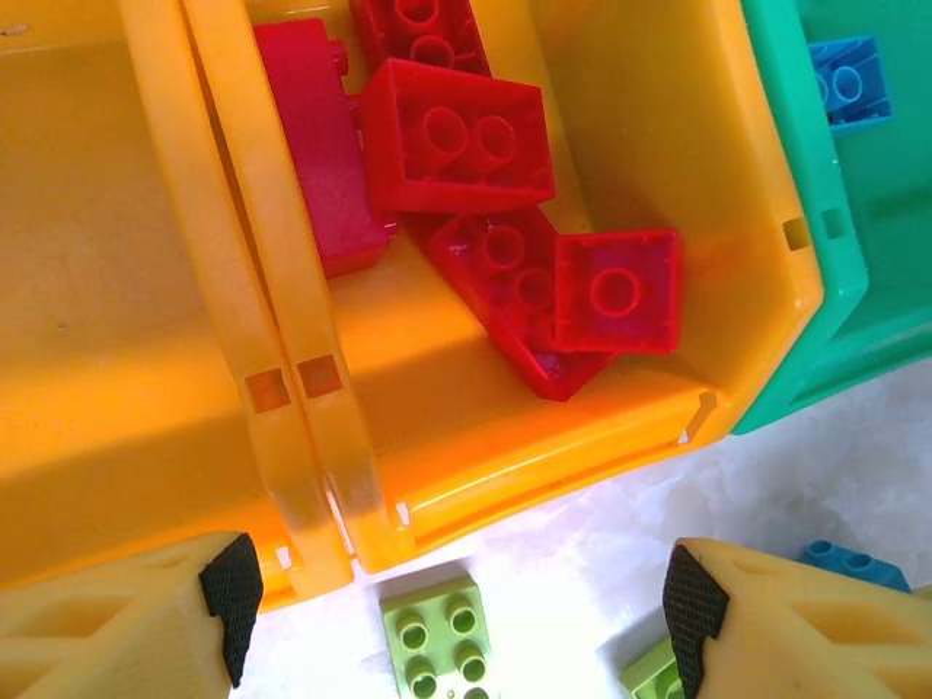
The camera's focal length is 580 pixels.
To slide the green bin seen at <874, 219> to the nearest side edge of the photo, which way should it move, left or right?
right
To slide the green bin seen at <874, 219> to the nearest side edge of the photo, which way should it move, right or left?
right
